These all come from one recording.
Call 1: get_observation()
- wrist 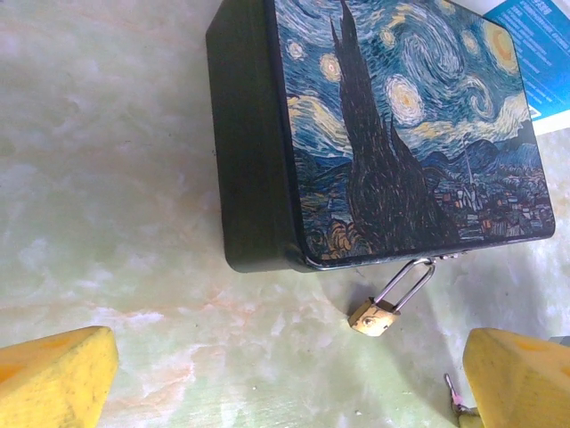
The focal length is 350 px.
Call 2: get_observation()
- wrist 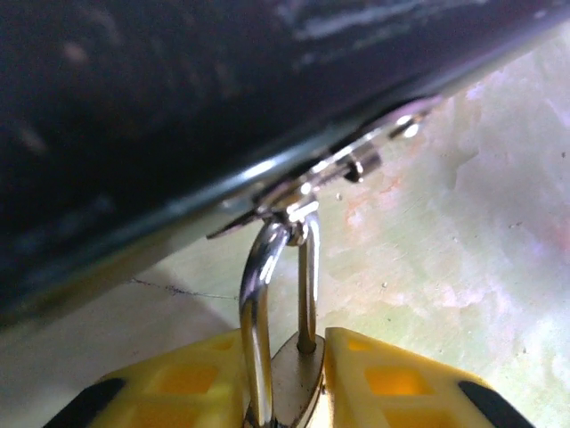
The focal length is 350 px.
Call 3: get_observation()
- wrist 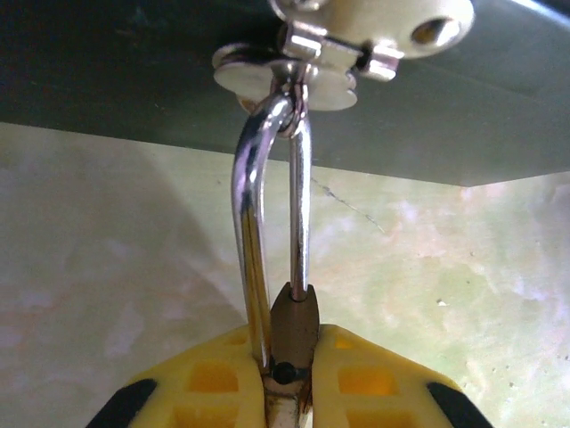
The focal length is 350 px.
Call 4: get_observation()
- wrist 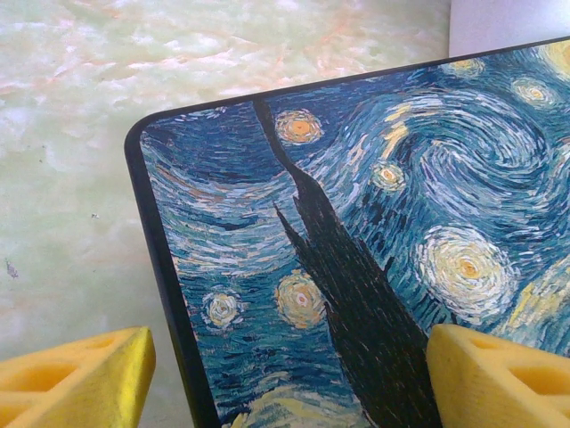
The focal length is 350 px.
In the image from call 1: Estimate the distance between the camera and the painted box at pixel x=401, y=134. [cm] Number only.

19.5

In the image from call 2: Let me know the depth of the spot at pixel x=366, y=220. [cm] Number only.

12.9

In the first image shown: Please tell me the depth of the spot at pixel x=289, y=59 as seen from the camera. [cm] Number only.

16.3

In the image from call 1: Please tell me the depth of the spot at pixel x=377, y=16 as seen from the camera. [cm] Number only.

20.3

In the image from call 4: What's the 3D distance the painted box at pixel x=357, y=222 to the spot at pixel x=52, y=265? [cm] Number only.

15.7

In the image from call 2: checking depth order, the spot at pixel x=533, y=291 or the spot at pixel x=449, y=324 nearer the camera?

spot at pixel x=449, y=324

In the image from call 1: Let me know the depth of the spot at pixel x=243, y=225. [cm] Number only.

19.3

